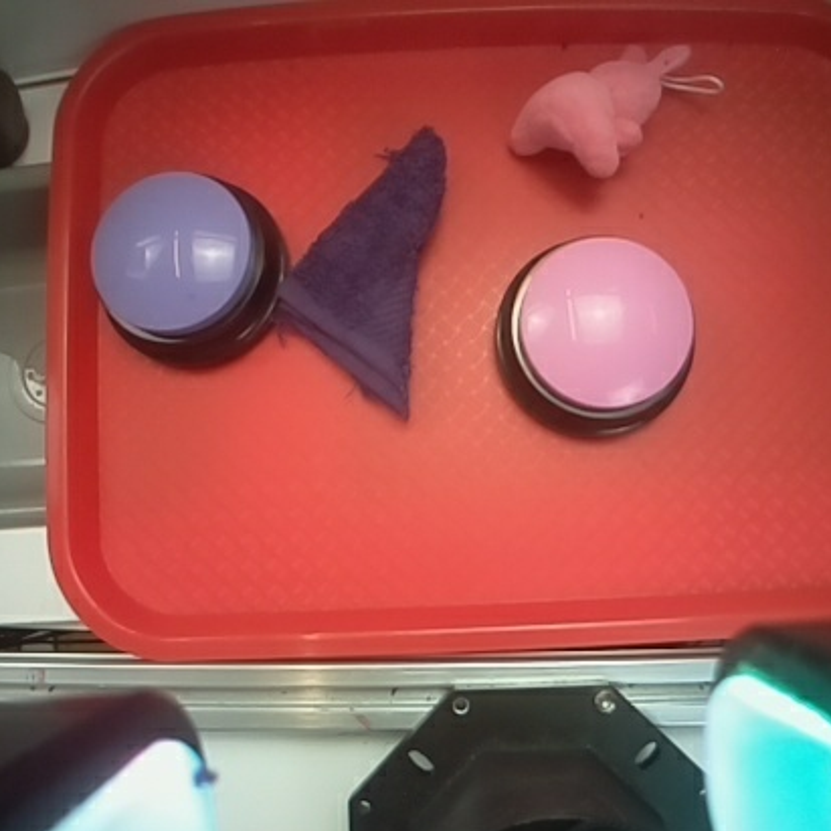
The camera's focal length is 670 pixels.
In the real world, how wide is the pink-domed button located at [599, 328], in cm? 7.6 cm
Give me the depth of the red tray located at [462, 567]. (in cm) 29.8 cm
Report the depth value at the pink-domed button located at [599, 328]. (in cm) 27.3 cm
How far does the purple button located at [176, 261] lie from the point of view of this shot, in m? 0.279 m
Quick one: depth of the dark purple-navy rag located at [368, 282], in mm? 291 mm
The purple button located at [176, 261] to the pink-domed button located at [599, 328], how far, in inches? 7.1 in
